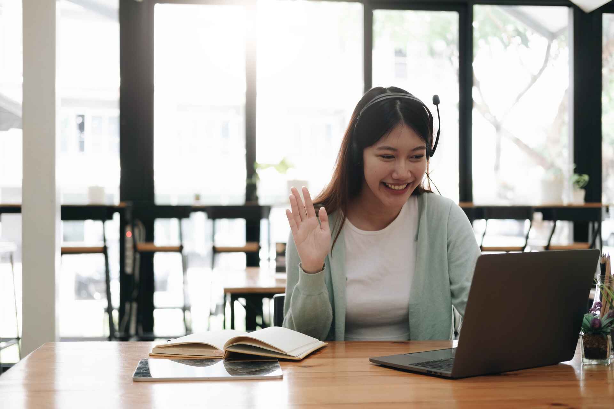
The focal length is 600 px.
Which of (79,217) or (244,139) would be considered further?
(244,139)

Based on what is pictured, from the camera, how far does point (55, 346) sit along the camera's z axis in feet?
4.17

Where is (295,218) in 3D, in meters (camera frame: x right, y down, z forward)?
(-0.03, 0.03, 1.41)

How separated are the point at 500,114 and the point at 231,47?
2617mm

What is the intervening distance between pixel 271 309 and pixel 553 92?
3.73m

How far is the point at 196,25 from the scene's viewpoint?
17.7 ft

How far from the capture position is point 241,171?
543 cm

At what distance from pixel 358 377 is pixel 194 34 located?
16.0 ft

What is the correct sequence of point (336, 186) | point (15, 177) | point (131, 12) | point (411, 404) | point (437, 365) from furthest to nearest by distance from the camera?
point (131, 12) > point (15, 177) > point (336, 186) > point (437, 365) > point (411, 404)

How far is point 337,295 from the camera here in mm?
1543

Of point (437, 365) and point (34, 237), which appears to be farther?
point (34, 237)

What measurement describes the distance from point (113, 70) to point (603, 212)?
14.4 ft

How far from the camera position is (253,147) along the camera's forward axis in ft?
17.6

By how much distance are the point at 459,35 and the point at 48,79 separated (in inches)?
164

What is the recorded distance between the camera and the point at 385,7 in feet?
18.1

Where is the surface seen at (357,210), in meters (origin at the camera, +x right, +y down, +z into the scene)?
(0.15, 0.02, 1.74)

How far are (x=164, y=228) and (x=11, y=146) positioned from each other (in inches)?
76.8

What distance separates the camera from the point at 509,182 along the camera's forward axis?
18.7ft

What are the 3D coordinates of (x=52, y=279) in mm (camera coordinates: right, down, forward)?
(-1036, 305, 2434)

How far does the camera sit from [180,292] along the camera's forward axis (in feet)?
17.1

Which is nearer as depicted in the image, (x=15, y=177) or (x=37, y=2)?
(x=37, y=2)

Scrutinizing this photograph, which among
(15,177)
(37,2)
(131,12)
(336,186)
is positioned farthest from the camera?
(131,12)

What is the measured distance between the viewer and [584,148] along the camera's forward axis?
566cm
